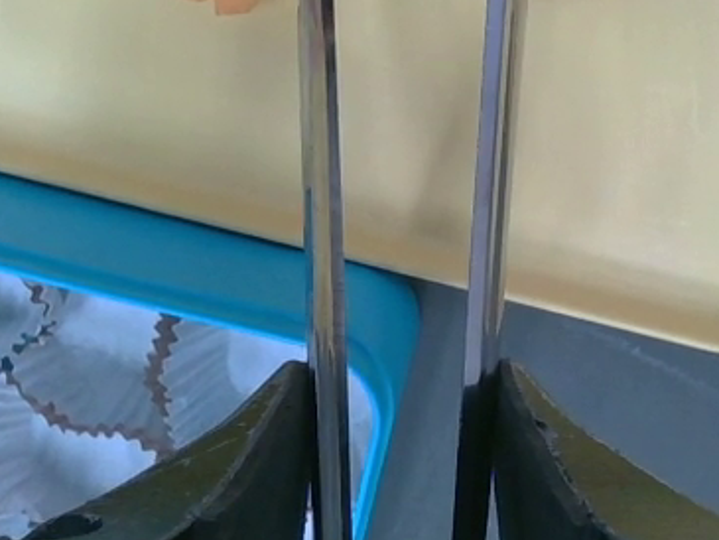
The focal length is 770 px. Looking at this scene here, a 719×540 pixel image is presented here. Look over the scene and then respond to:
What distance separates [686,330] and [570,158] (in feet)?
0.191

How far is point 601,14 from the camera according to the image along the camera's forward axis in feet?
0.631

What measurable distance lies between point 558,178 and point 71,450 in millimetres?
166

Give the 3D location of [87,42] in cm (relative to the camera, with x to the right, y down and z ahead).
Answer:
(-7.5, -6.3, 22.1)

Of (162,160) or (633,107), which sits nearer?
(633,107)

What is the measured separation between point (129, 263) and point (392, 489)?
0.118 meters

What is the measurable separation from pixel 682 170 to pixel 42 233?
0.550ft

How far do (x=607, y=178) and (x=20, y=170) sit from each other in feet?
0.543

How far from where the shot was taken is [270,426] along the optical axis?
107 mm

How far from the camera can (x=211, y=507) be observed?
0.080 meters

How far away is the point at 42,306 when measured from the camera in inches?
9.12

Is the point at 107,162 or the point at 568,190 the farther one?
the point at 107,162

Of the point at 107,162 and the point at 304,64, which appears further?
the point at 107,162

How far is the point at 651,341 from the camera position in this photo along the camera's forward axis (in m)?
0.222

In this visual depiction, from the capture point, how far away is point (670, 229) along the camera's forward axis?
20.7cm

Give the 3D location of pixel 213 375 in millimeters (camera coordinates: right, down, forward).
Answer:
(-42, 31, 231)

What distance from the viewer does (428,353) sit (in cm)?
23.7

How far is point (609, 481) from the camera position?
0.283ft

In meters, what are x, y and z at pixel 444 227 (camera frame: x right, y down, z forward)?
(0.024, -0.012, 0.219)

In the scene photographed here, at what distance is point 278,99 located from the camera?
0.216 m

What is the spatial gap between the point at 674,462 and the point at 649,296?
0.059m
